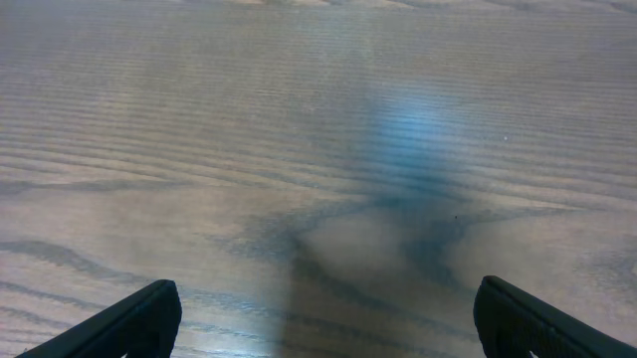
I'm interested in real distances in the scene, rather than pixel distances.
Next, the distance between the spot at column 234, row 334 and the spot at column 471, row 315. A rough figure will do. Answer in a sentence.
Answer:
The 3D distance between the spot at column 234, row 334 and the spot at column 471, row 315 comes to 14cm.
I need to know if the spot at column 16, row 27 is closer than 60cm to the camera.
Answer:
yes
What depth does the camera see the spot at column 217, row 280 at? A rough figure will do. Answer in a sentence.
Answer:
The spot at column 217, row 280 lies at roughly 19cm from the camera.
